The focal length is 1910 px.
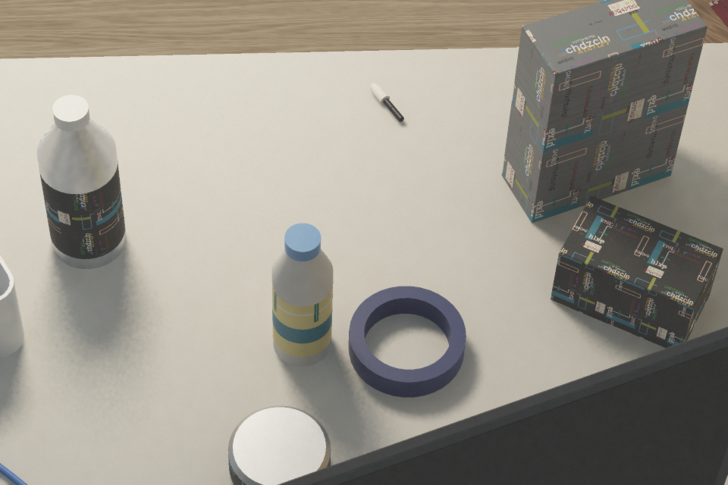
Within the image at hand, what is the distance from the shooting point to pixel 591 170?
5.722 ft

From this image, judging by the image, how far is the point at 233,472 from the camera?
157.0 cm

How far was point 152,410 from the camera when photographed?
64.36 inches

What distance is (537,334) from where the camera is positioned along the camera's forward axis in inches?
66.72

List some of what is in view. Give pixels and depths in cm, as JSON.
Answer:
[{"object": "bottle", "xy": [302, 298], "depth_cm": 158.6}, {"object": "can", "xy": [277, 446], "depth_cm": 157.5}]

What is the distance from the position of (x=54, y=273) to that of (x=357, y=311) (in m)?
0.279

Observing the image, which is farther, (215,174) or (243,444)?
(215,174)

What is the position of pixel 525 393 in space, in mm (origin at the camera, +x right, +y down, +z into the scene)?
(140, 131, 1656)

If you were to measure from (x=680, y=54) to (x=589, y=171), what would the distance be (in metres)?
0.146

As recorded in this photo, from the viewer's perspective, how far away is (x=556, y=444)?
3.628 feet

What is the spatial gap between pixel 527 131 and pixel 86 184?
39.4 centimetres

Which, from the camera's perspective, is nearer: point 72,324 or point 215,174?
point 72,324

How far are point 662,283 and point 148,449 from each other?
1.517 ft

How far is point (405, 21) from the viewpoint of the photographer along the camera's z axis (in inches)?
125.65

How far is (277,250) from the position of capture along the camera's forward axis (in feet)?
5.720

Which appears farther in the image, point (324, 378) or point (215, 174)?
point (215, 174)

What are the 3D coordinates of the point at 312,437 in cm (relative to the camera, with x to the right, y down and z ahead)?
(-4.3, 16.2, 158.2)

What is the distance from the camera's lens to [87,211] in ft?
5.443
